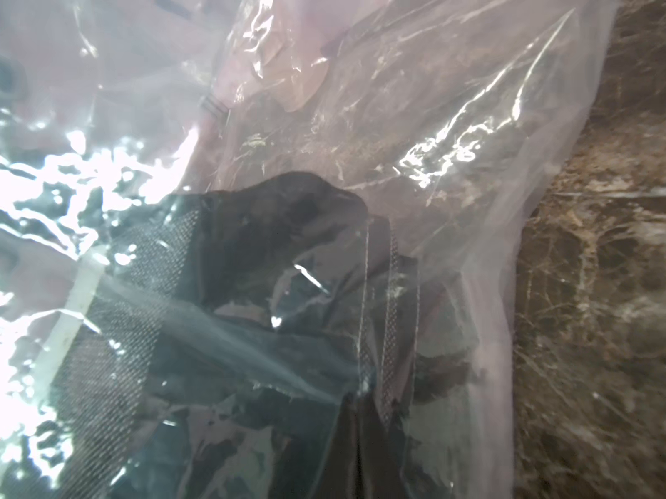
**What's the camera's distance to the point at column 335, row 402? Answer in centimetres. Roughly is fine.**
12 cm

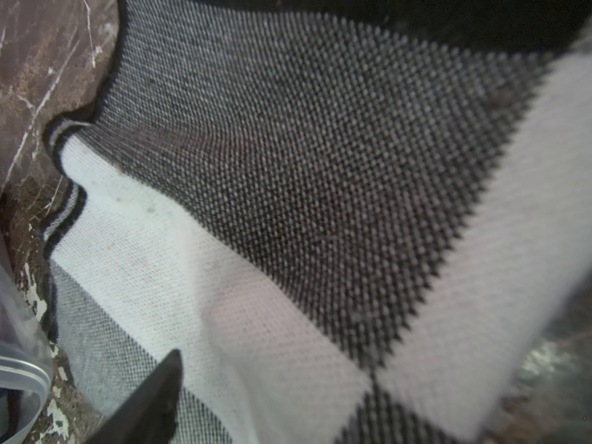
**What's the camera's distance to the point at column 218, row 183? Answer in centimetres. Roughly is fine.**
9 cm

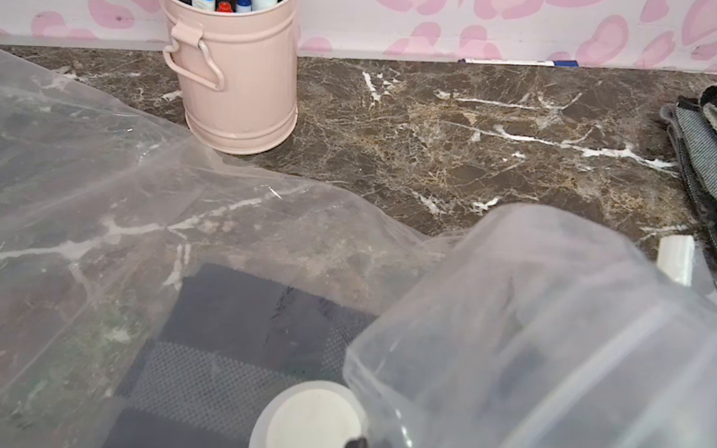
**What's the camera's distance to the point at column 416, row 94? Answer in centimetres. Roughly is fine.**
42 cm

